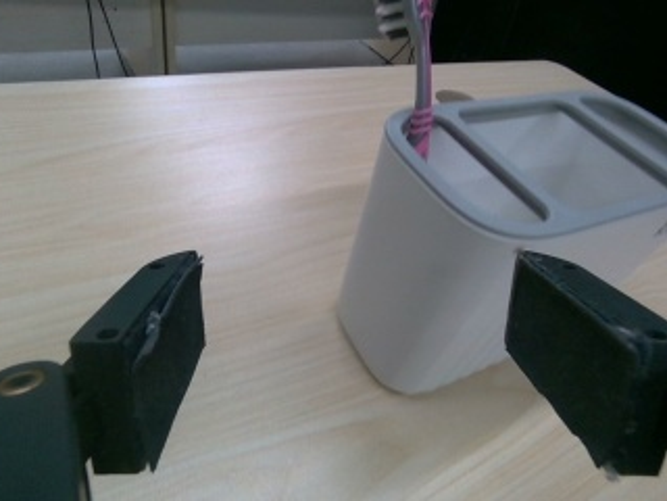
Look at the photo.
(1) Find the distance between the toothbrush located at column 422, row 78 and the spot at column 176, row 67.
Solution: About 1.424 metres
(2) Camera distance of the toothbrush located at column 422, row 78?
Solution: About 0.170 metres
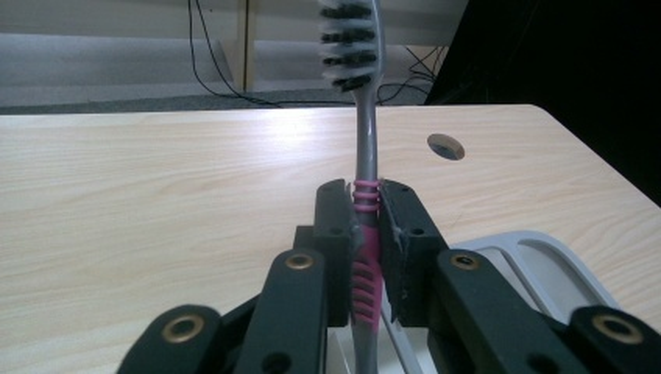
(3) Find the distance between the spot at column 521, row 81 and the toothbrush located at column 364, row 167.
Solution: About 1.308 metres
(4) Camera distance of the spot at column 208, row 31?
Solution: About 1.236 metres
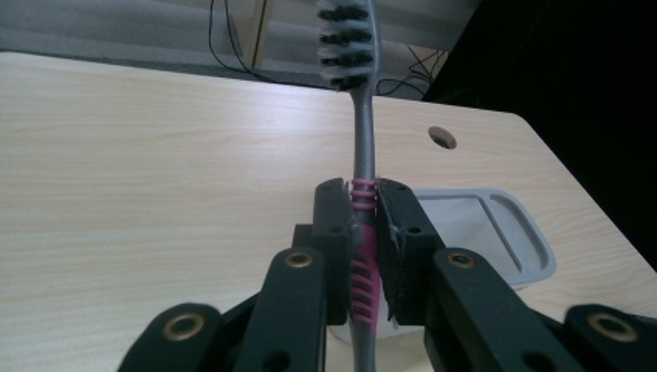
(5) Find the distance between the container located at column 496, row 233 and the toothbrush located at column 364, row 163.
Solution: About 0.200 metres
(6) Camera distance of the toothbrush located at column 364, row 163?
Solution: About 0.100 metres
